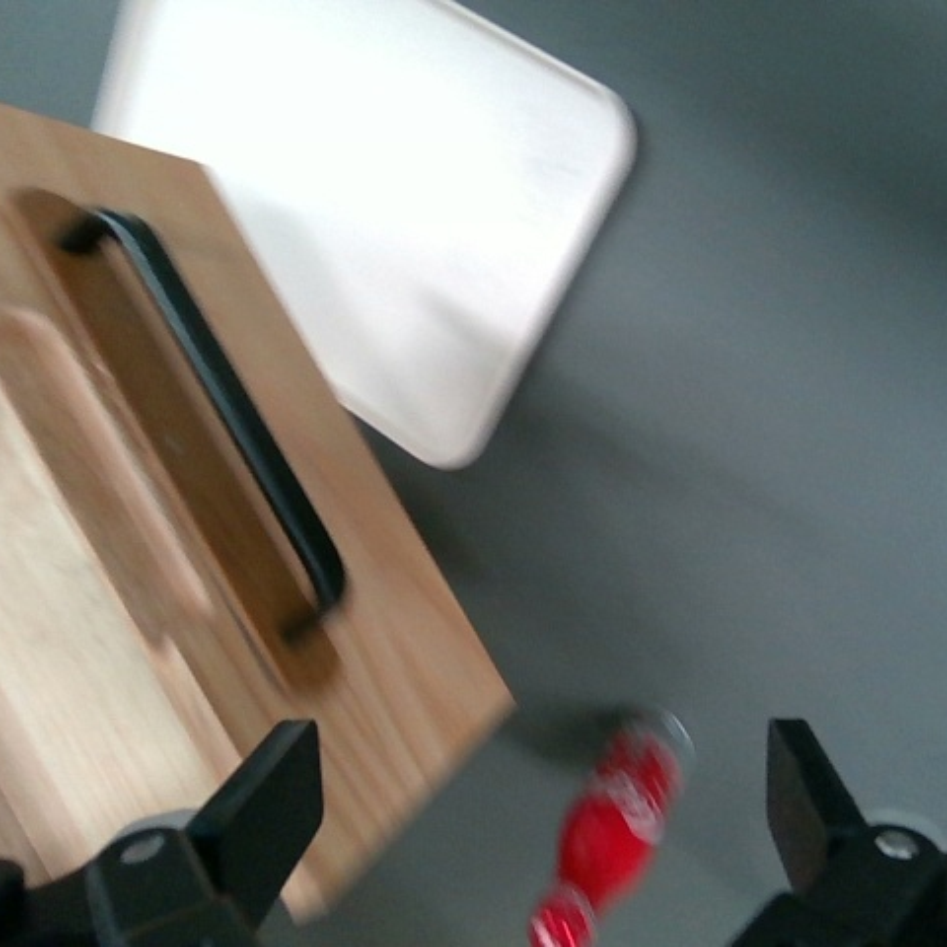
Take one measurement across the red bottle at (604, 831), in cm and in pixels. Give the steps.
True span ≈ 5.2 cm
Endpoints: (567, 813), (652, 855)
Span in the image = √((652 - 567)² + (855 - 813)²) = 95 px
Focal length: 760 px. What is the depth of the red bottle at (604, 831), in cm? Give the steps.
Depth = focal length × true span / span in the image = 760 × 5.2 / 95 = 41.6 cm
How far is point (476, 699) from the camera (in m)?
0.345
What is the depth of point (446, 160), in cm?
49.6
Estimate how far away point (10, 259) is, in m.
0.248
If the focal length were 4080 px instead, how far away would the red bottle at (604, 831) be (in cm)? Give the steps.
Depth = focal length × true span / span in the image = 4080 × 5.2 / 95 = 223.3 cm
